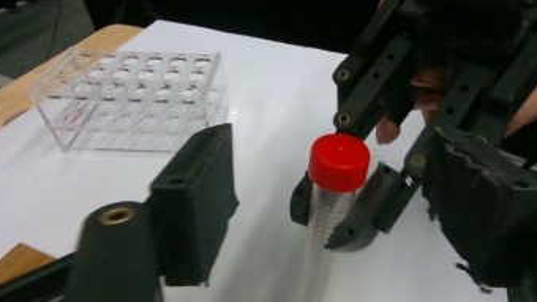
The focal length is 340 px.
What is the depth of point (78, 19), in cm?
188.7
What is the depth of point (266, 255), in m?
0.27
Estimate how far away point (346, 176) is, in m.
0.12
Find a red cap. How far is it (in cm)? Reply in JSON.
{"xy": [338, 154], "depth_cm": 11.9}
